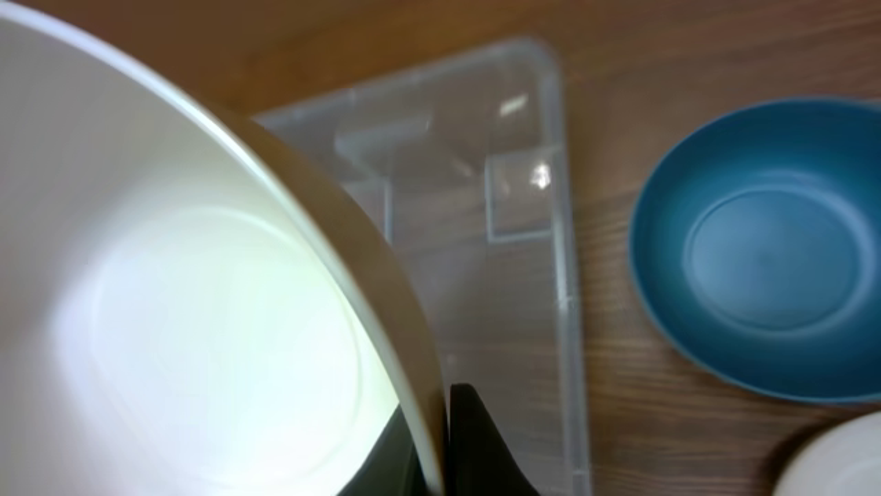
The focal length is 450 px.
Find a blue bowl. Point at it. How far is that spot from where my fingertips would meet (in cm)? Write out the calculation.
Where the fingertips would meet: pixel (435, 410), depth ≈ 9.5 cm
Blue bowl: pixel (757, 222), depth ≈ 30.3 cm
Ahead = object depth - fingertip depth = 30.3 - 9.5 = 20.8 cm
Right of the fingertips ≈ 22.0 cm
Down from the fingertips ≈ -5.1 cm
Distance = sqrt(ahead^2 + right^2 + down^2) = sqrt(20.8^2 + 22.0^2 + (-5.1)^2) = 30.7 cm
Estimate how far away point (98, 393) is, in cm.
15.1
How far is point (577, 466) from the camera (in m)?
0.329
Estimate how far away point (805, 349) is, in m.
0.270
